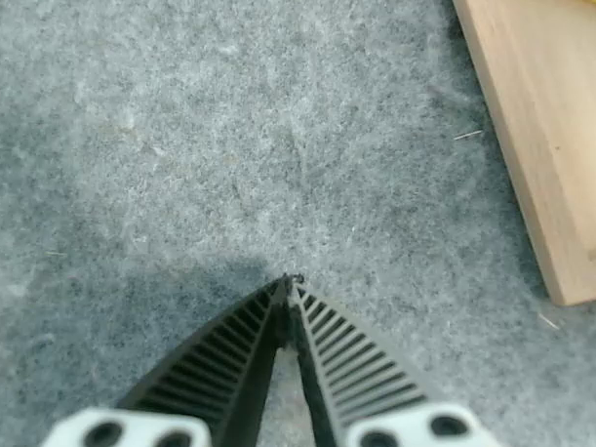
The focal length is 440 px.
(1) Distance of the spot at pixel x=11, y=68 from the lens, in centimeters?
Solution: From where the picture was taken, the spot at pixel x=11, y=68 is about 15 centimeters away.
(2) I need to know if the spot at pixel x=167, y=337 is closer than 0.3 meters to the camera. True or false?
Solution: true
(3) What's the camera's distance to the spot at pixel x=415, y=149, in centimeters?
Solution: The z-distance from the camera to the spot at pixel x=415, y=149 is 14 centimeters.
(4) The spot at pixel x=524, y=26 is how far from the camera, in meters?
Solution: The camera is separated from the spot at pixel x=524, y=26 by 0.14 meters.
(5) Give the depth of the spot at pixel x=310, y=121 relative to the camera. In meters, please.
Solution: The spot at pixel x=310, y=121 has a depth from the camera of 0.14 meters.
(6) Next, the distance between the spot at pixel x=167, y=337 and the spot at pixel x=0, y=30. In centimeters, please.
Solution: The distance from the spot at pixel x=167, y=337 to the spot at pixel x=0, y=30 is 12 centimeters.
